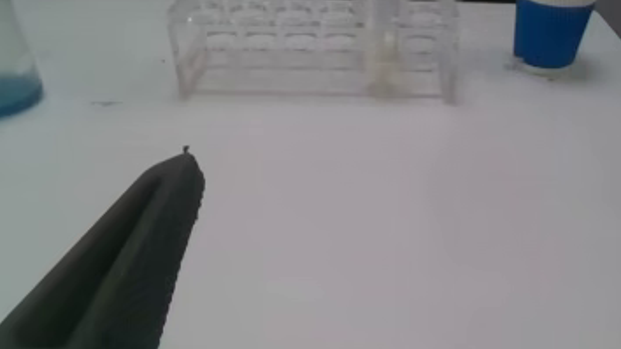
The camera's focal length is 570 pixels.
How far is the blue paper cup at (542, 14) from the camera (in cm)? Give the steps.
Actual span: about 6.3 cm
Opposite edges: (515, 13), (587, 17)
Span in the image = sqrt((587 - 515)^2 + (17 - 13)^2) = 72 px
Depth = focal length * actual span / span in the image = 570 * 6.3 / 72 = 49.9 cm
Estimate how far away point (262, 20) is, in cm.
50.8
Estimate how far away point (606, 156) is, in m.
0.435
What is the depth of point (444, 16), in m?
0.497
